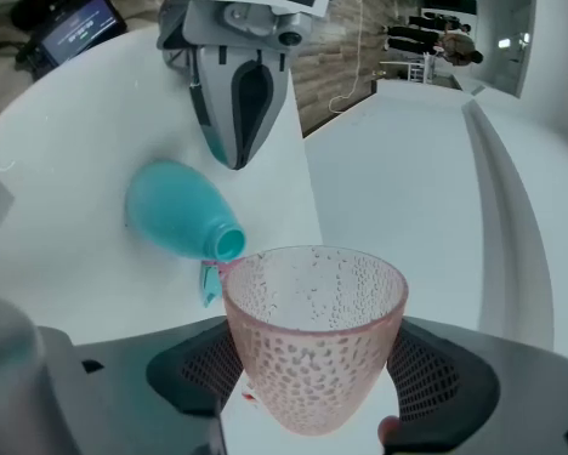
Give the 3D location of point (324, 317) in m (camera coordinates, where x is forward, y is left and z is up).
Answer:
(0.100, -0.023, -0.053)

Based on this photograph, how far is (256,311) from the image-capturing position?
0.098 m

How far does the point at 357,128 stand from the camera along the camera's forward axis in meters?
1.443

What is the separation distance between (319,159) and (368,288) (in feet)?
3.932

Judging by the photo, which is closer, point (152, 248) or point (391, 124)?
point (152, 248)

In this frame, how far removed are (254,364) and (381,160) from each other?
1.227m

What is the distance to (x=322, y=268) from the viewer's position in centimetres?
10.2

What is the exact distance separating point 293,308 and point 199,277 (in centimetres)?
22.3

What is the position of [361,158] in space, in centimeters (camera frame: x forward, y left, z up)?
(107.7, -48.9, 45.5)

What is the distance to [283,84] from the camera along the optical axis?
0.152 meters

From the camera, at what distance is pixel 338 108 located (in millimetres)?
1814

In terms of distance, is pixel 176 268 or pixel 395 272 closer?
pixel 395 272

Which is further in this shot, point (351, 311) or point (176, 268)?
point (176, 268)

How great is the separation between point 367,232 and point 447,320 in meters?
0.428

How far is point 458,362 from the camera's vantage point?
0.032 metres

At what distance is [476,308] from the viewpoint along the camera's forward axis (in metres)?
0.356

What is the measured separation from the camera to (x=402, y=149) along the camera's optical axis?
105.4 centimetres
